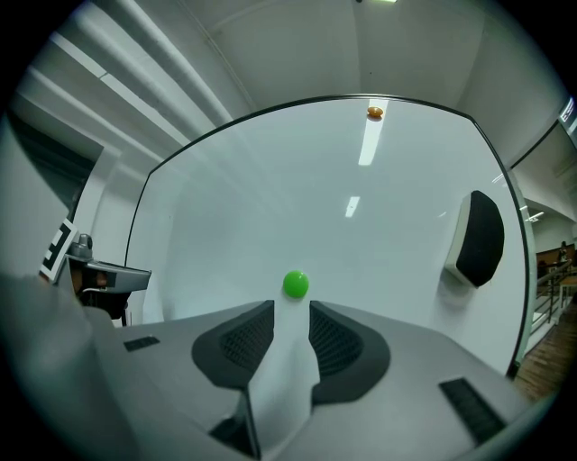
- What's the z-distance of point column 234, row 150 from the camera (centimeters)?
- 25.2 centimeters.
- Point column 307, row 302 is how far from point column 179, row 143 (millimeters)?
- roughly 1043 millimeters
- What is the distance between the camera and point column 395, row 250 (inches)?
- Approximately 5.1 inches.
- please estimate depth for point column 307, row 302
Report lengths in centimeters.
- Looks like 14.4 centimeters.
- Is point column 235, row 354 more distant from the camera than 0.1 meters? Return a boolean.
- false
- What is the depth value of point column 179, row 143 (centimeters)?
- It's 60.6 centimeters away.
